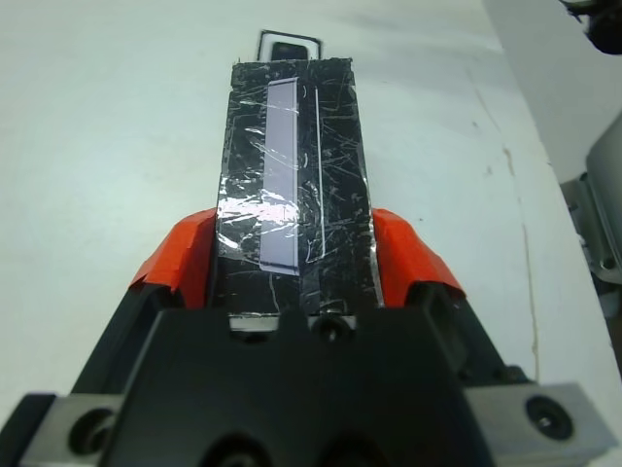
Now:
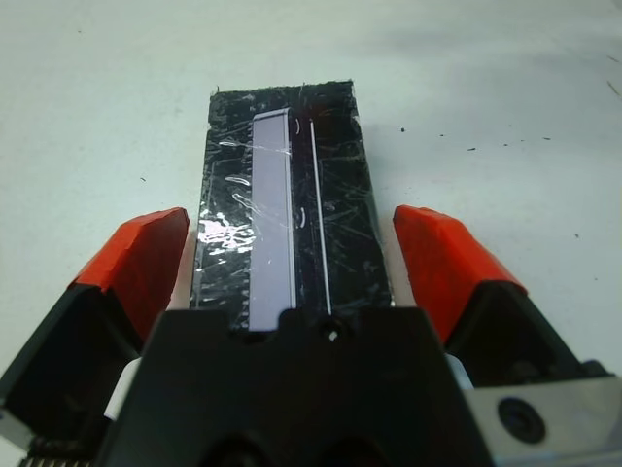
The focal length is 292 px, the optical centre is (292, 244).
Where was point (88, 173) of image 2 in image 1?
[178, 44]
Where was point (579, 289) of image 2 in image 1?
[409, 139]
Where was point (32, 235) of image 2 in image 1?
[146, 64]
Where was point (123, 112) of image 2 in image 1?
[198, 19]
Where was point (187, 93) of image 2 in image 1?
[237, 19]
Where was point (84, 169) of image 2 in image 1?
[175, 41]
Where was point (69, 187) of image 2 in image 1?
[167, 47]
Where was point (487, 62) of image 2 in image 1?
[404, 45]
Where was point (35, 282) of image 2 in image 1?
[150, 83]
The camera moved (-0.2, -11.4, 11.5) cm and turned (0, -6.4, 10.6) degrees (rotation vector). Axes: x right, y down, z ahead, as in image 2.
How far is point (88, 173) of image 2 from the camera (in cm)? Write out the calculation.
Same point in image 1: (178, 44)
Lens distortion: small
Corrected for the turn = (178, 44) rotated by (0, 6.4, -10.6) degrees = (181, 73)
Disparity in y = 73 - 173 = -100 px
Pixels from centre = 73 - 244 = -171 px
Depth = (focal length * move down - pixels from centre * move ahead) / disparity = (292 * (-11.4) - (-171) * 11.5) / (-100) = (-3328.8 - (-1966.5)) / (-100) = -1362.3 / (-100) = 13.6 cm
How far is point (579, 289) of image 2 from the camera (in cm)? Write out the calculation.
Same point in image 1: (409, 139)
Lens distortion: small
Corrected for the turn = (409, 139) rotated by (0, 6.4, -10.6) degrees = (426, 110)
Disparity in y = 110 - 289 = -179 px
Pixels from centre = 110 - 244 = -134 px
Depth = (focal length * move down - pixels from centre * move ahead) / disparity = (292 * (-11.4) - (-134) * 11.5) / (-179) = (-3328.8 - (-1541)) / (-179) = -1787.8 / (-179) = 10.0 cm
